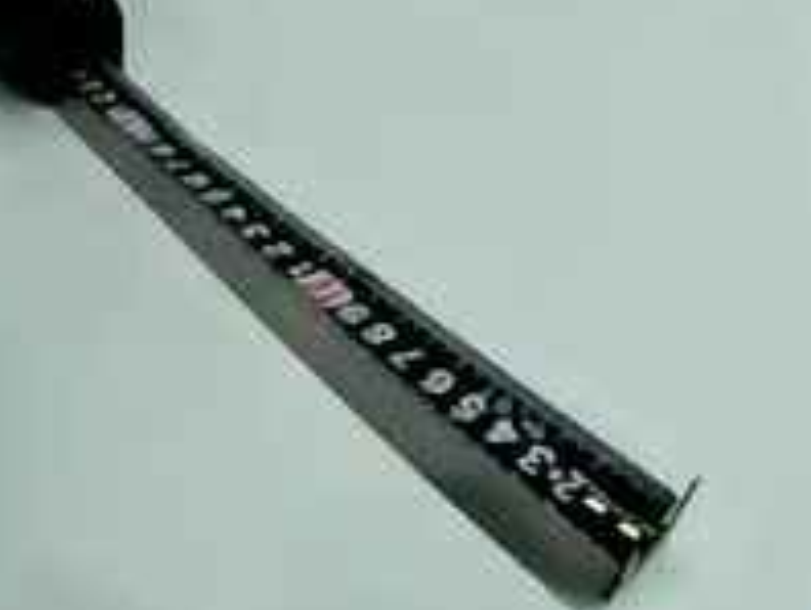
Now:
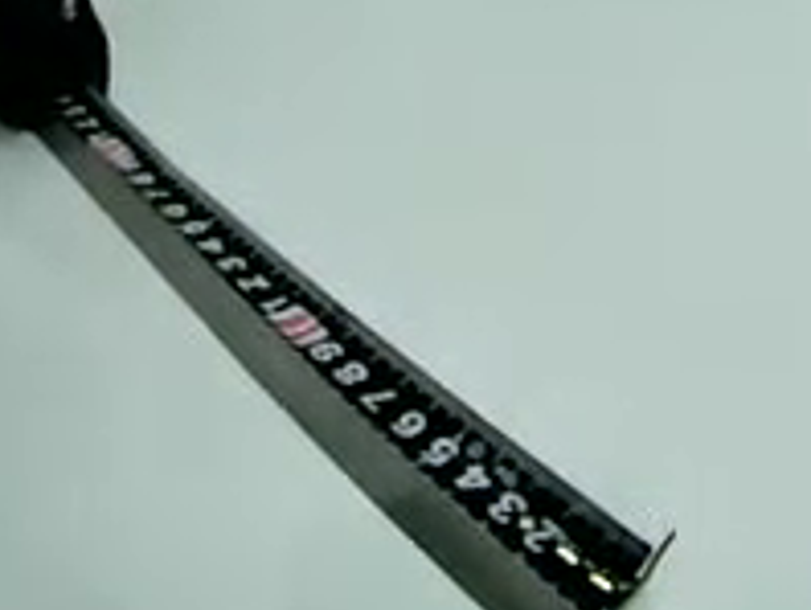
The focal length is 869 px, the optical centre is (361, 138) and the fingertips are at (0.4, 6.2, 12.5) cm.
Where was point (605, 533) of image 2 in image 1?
[632, 482]
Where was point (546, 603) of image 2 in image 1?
[577, 550]
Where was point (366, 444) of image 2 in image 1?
[397, 401]
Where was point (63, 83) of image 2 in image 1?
[78, 59]
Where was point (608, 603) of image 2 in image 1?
[638, 548]
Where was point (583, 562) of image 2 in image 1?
[612, 511]
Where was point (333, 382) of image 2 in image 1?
[362, 342]
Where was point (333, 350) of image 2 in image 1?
[360, 312]
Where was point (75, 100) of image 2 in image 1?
[91, 75]
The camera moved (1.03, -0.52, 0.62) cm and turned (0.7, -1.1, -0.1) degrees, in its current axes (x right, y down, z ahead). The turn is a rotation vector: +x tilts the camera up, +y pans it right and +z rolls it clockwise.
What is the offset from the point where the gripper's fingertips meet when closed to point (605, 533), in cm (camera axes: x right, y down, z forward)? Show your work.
Same point in image 1: (632, 482)
Lens distortion: large, but it mostly cancels out here
Without the rotation = (632, 482) rotated by (-0.7, 1.1, 0.1) degrees = (651, 497)
Shift in x = 651 − 605 = 46 px
Pixels from centre = 651 − 361 = 290 px
Depth = (focal length × move right − pixels from centre × move ahead) ÷ shift = (869 × 1.03 − 290 × 0.62) ÷ 46 = (895.07 − 179.8) ÷ 46 = 715.27 ÷ 46 = 15.5 cm
Right of the camera ≈ 4.8 cm
Down from the camera ≈ 7.8 cm
Offset = (right, down, depth) − fingertips = (4.8, 7.8, 15.5) − (0.4, 6.2, 12.5) = (4.4, 1.6, 3.0) cm
Between the fingers? no
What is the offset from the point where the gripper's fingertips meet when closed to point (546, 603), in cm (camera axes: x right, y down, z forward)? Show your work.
Same point in image 1: (577, 550)
Lens distortion: large, but it mostly cancels out here
Without the rotation = (577, 550) rotated by (-0.7, 1.1, 0.1) degrees = (595, 566)
Shift in x = 595 − 546 = 49 px
Pixels from centre = 595 − 361 = 234 px
Depth = (focal length × move right − pixels from centre × move ahead) ÷ shift = (869 × 1.03 − 234 × 0.62) ÷ 49 = (895.07 − 145.08) ÷ 49 = 749.99 ÷ 49 = 15.3 cm
Right of the camera ≈ 3.7 cm
Down from the camera ≈ 9.3 cm
Offset = (right, down, depth) − fingertips = (3.7, 9.3, 15.3) − (0.4, 6.2, 12.5) = (3.3, 3.1, 2.8) cm
Between the fingers? no
